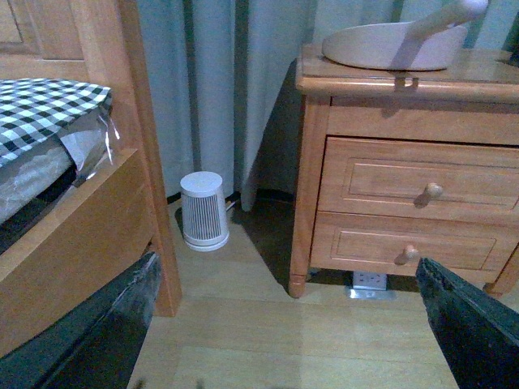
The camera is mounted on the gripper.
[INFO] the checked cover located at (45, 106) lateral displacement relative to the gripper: 24 cm left
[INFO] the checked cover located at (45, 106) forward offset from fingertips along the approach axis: 27 cm
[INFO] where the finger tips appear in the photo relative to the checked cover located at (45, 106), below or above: below
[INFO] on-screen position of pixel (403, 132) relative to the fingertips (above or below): above
